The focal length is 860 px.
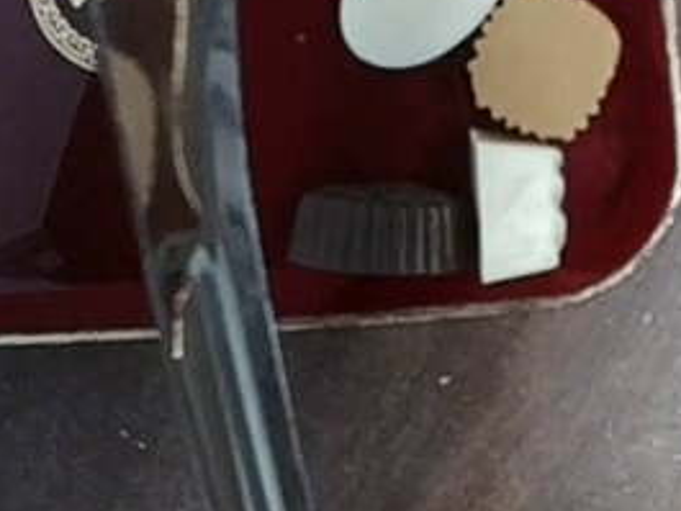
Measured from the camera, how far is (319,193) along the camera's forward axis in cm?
17.8

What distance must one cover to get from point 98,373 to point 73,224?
39 millimetres

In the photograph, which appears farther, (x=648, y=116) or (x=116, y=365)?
(x=116, y=365)

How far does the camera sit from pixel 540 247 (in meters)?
0.16

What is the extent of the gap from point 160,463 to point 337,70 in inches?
4.42

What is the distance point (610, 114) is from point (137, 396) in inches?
5.36

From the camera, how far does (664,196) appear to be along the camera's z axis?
156 millimetres

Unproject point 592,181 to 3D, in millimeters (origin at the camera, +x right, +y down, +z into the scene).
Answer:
(49, -15, 164)

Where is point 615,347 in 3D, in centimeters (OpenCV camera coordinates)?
(6.1, 2.1, 18.4)

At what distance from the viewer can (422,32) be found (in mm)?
160

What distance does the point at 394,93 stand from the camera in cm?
18.1

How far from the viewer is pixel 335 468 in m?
0.21

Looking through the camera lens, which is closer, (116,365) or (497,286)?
(497,286)

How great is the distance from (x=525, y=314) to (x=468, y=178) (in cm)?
3.8

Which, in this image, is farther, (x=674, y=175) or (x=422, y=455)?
(x=422, y=455)

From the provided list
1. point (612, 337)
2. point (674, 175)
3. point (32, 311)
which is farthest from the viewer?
point (32, 311)

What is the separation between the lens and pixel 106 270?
0.21 meters

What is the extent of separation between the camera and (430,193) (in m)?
0.17

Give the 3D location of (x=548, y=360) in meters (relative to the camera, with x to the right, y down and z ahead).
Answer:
(0.046, 0.024, 0.189)

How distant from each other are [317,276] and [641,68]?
0.08 m

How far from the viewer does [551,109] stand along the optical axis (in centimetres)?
15.6

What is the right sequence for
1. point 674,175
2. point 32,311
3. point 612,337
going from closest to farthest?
1. point 674,175
2. point 612,337
3. point 32,311

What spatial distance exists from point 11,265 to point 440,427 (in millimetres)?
118
